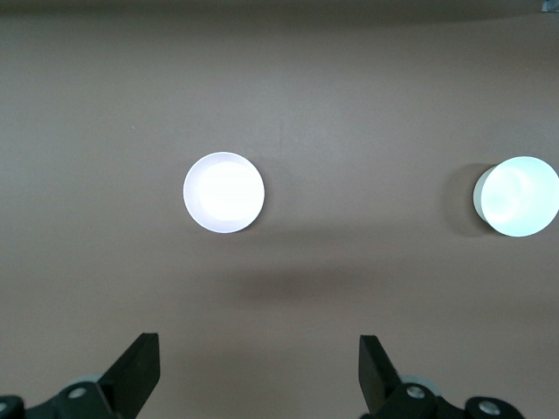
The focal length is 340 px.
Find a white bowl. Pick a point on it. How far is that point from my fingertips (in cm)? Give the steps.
Where the fingertips would meet: at (261, 341), depth ≈ 16.4 cm
White bowl: at (517, 192), depth ≈ 53.1 cm
Ahead = object depth − fingertip depth = 53.1 − 16.4 = 36.7 cm
Right of the fingertips ≈ 38.2 cm
Down from the fingertips ≈ -9.5 cm
Straight-line distance = √(ahead² + right² + down²) = √(36.7² + 38.2² + (-9.5)²) = 53.8 cm
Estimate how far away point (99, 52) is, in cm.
52.3
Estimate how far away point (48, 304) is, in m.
0.564
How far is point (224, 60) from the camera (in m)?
0.523
